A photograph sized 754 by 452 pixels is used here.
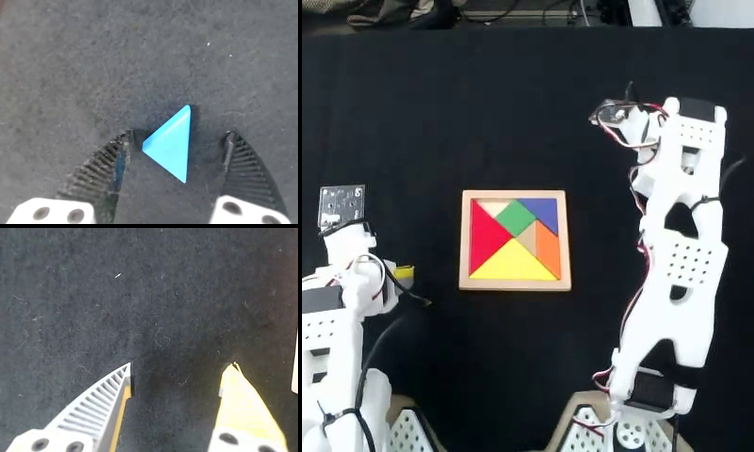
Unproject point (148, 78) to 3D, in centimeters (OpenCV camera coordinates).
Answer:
(0.1, -1.5, 10.6)

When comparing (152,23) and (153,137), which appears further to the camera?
(153,137)

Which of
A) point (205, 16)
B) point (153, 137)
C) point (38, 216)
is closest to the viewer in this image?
point (38, 216)

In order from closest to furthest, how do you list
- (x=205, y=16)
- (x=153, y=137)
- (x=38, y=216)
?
(x=38, y=216)
(x=205, y=16)
(x=153, y=137)

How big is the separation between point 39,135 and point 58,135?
0.012 meters

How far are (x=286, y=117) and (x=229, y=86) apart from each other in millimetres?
37

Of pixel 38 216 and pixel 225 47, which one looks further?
pixel 225 47

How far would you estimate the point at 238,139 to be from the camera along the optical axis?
114mm

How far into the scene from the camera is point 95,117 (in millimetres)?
119

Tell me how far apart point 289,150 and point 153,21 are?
106 millimetres

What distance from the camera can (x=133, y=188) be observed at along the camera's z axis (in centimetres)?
14.5

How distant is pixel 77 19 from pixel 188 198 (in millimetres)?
129

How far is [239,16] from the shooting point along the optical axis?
0.091 metres

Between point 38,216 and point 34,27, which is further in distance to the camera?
point 34,27

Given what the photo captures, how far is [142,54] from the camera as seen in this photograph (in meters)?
0.101

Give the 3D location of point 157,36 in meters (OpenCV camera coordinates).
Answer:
(0.005, -0.033, 0.097)

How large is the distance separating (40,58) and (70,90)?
0.068 ft

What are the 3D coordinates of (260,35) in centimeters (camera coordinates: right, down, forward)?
(5.1, -3.2, 9.4)

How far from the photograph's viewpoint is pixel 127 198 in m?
0.151

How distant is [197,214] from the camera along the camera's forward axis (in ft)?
0.508

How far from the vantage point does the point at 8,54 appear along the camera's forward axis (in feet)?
0.342

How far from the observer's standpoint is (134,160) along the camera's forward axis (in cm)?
13.3

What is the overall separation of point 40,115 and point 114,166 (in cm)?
5.6
